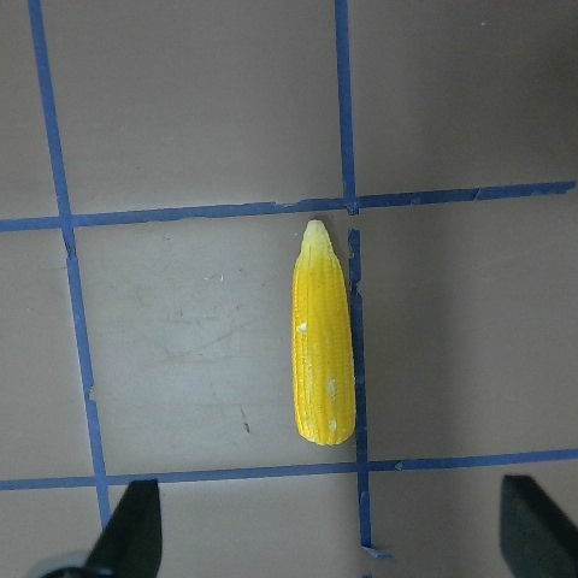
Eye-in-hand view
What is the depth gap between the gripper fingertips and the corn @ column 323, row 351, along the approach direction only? 0.276 metres.
